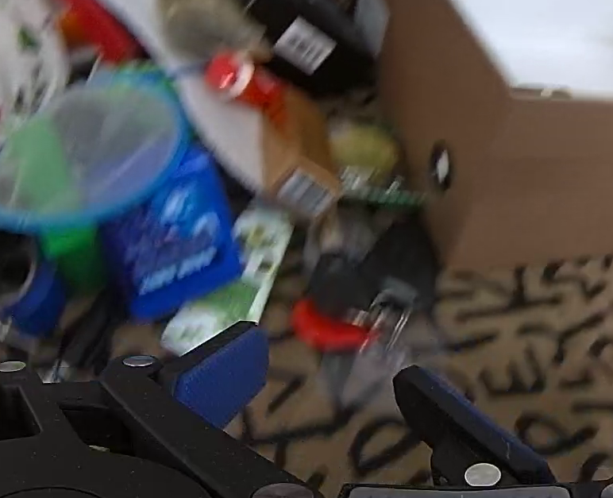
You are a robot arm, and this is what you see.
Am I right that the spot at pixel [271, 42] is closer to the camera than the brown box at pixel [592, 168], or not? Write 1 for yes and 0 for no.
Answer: 0
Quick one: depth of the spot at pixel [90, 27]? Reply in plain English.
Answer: 289 millimeters, roughly.
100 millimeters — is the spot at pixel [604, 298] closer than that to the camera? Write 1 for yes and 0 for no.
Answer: 0
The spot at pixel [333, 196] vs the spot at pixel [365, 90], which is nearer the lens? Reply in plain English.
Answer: It's the spot at pixel [333, 196].
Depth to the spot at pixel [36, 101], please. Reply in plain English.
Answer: Roughly 265 millimeters.
